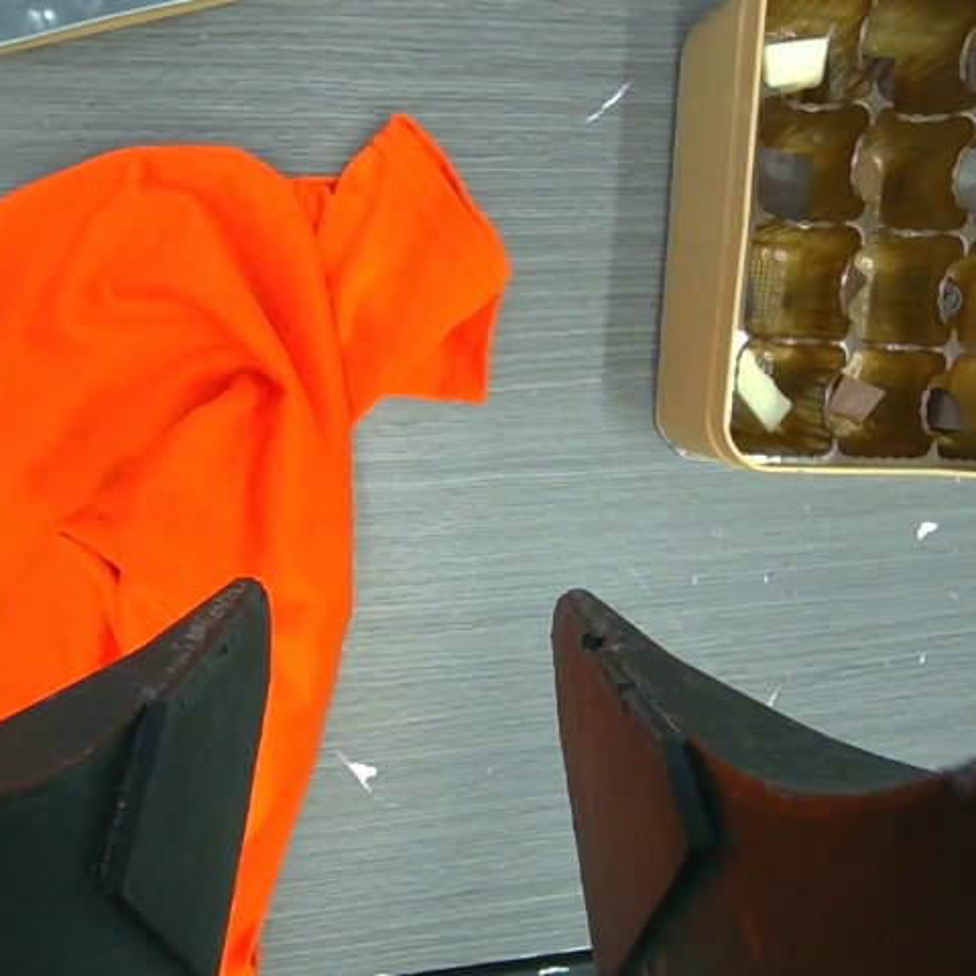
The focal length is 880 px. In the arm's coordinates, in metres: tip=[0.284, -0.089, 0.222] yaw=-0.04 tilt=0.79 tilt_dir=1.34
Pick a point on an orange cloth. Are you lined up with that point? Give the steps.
Orange cloth: at (161, 320)
Going straight down, the gripper lands at: (326, 496)
Error right in the image ~ -0.057 m
Error up in the image ~ 0.063 m
Image right, in the arm's axes = (cos(yaw), sin(yaw)) = (cos(-0.04), sin(-0.04)) = (0.999, -0.040)
Image up, in the arm's axes = (-sin(yaw), cos(yaw)) = (0.040, 0.999)
Move = error right * image right + error up * image up = -0.057 * (0.999, -0.040) + 0.063 * (0.040, 0.999) = (-0.054, 0.065) m
New position = tip + move = (0.284, -0.089) + (-0.054, 0.065) = (0.230, -0.024) m
Length of the move = sqrt((-0.054)**2 + 0.065**2) = 0.085 m
Lined up (within 0.02 m)? 0.085 >= 0.02, so no
